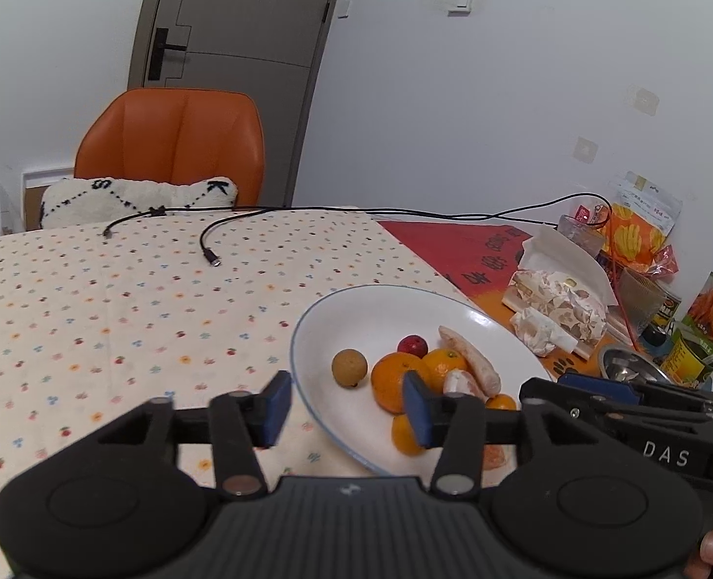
Measured from the camera, the spot at column 292, row 15 is 129.8 cm away.
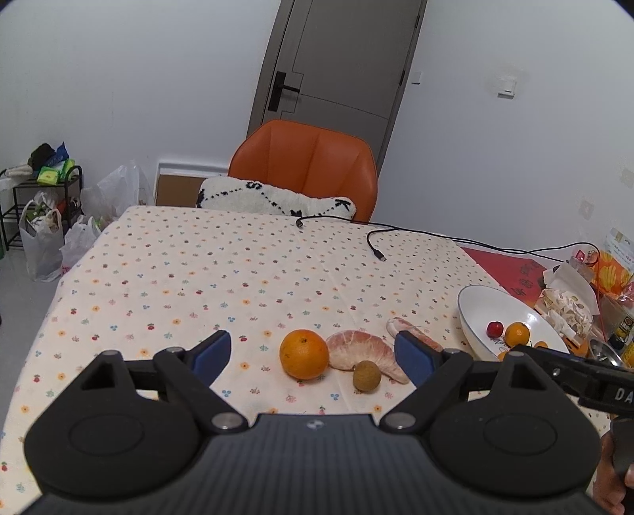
Measured from the camera, the spot at column 475, row 80 is 104.3 cm away.
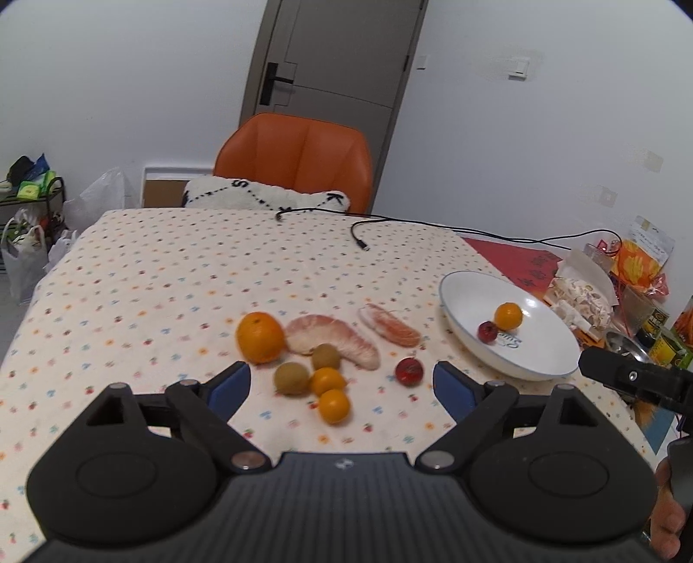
Measured from the camera, the spot at column 257, row 295 is 33.8 cm away.
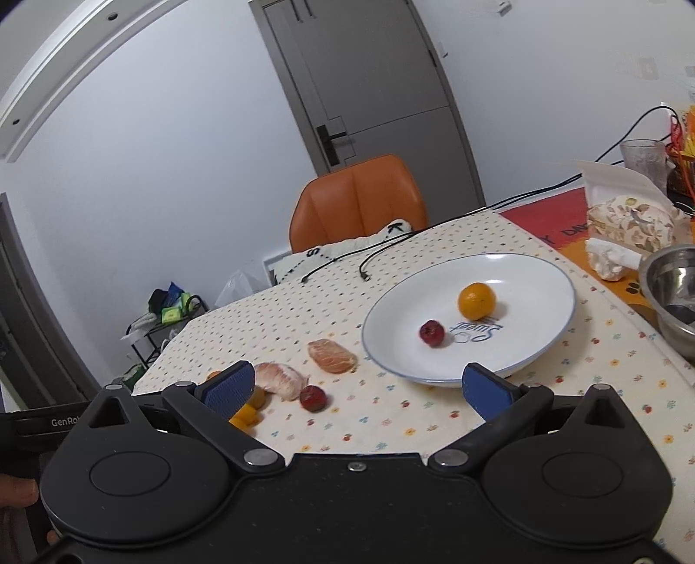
Measured from the camera, the spot at column 138, row 67 is 134.2 cm away.
